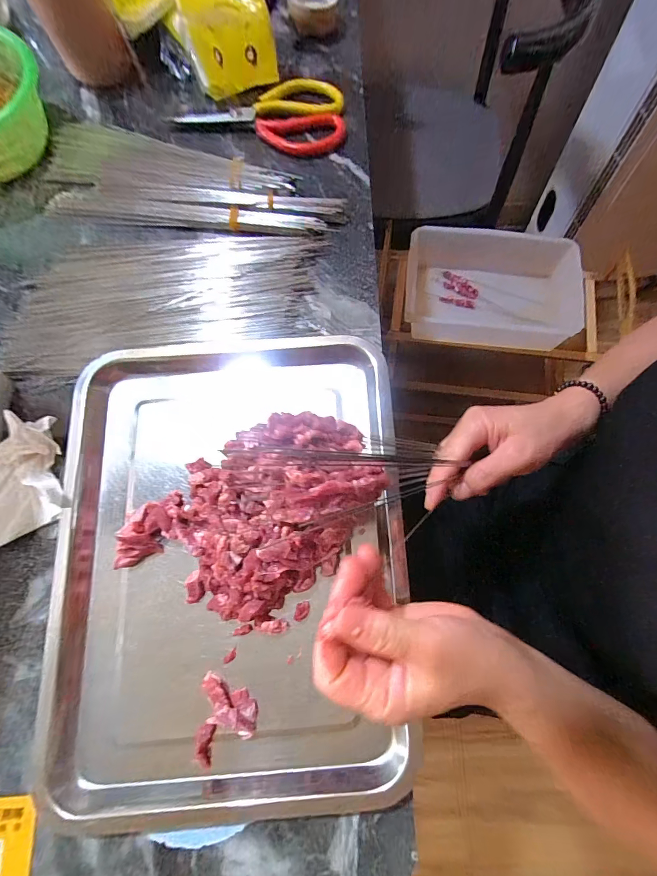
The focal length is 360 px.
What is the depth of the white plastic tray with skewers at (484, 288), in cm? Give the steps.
Opposite edges: (406, 282), (584, 296)
Actual size across the view ≈ 36.9 cm
Size in the image = √((584 - 406)² + (296 - 282)²) = 179 px
Depth = focal length · actual size / size in the image = 360 · 36.9 / 179 = 74.2 cm
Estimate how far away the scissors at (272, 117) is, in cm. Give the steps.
Opposite edges: (170, 118), (344, 118)
Actual size across the view ≈ 20.8 cm
Size in the image = 344 - 170 = 174 px
Depth = focal length · actual size / size in the image = 360 · 20.8 / 174 = 43.0 cm
